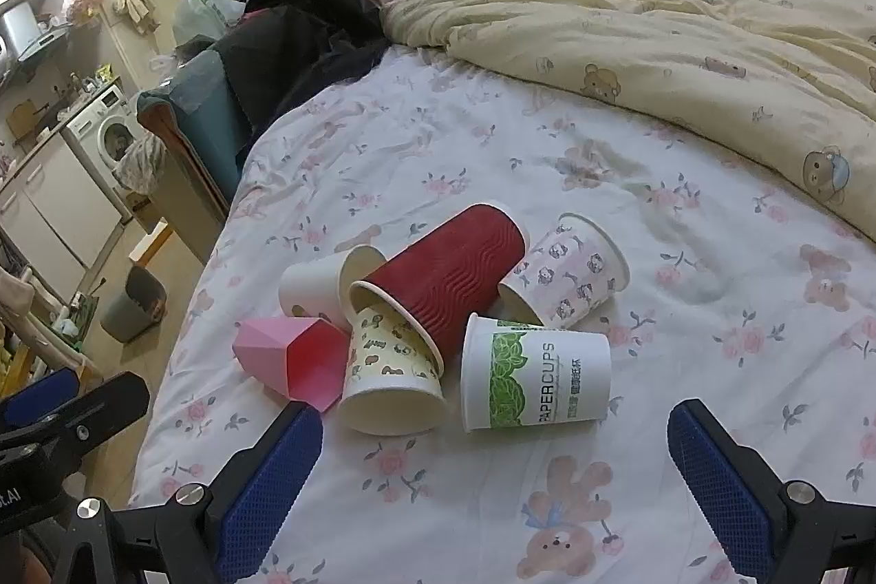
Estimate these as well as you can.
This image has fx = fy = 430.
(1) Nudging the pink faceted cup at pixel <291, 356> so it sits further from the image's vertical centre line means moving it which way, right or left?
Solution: Left.
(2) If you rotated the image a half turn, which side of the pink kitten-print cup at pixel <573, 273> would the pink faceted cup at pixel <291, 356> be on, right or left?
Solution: Right.
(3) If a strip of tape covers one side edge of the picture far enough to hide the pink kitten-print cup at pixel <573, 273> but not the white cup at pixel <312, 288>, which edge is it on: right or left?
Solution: Right.
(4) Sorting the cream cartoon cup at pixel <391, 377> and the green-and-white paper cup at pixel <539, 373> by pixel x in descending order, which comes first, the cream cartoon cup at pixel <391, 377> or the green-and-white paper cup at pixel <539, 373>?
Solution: The green-and-white paper cup.
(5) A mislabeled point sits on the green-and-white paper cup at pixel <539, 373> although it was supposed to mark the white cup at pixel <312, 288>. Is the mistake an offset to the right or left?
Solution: Right.
